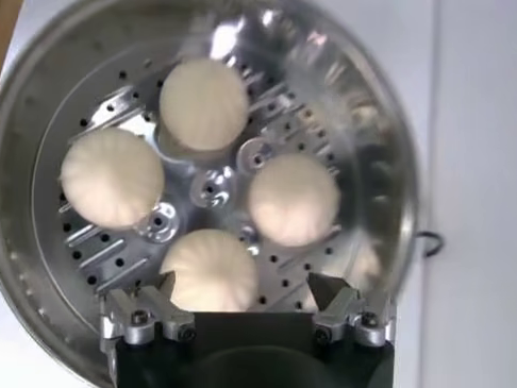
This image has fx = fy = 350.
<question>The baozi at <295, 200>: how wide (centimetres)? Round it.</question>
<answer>7 cm</answer>
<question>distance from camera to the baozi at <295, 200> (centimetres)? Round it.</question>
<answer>27 cm</answer>
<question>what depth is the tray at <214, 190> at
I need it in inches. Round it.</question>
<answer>12 in</answer>
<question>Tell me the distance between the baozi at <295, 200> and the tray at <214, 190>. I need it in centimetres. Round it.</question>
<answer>7 cm</answer>
